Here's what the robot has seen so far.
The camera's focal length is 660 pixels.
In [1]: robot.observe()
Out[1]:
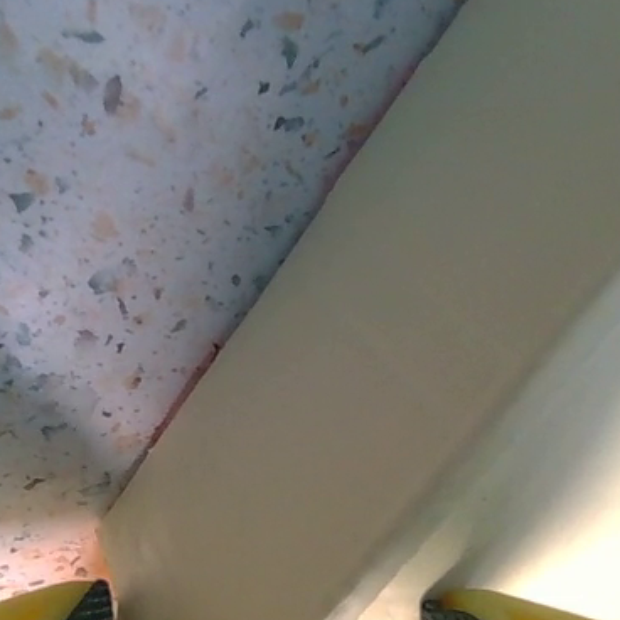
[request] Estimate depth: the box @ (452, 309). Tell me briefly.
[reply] Around 6.9 centimetres.
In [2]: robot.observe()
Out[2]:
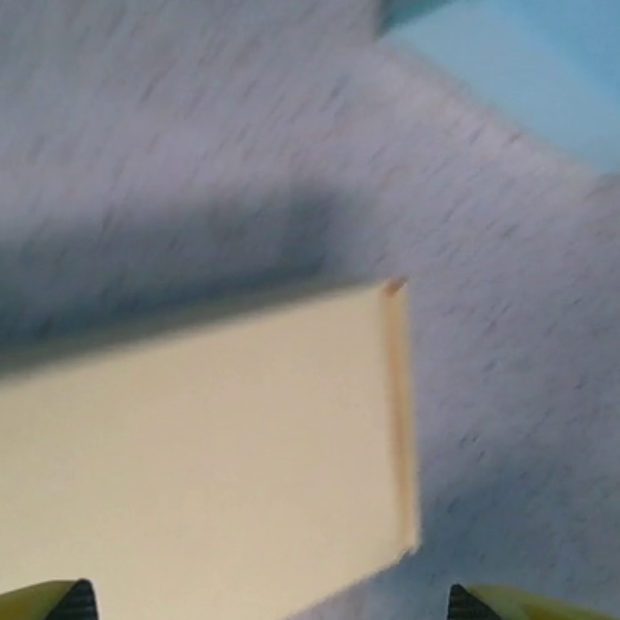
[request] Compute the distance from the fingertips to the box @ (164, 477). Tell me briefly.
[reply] The fingertips are 9.2 centimetres from the box @ (164, 477).
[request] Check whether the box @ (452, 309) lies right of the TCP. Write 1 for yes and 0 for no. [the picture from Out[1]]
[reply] 1
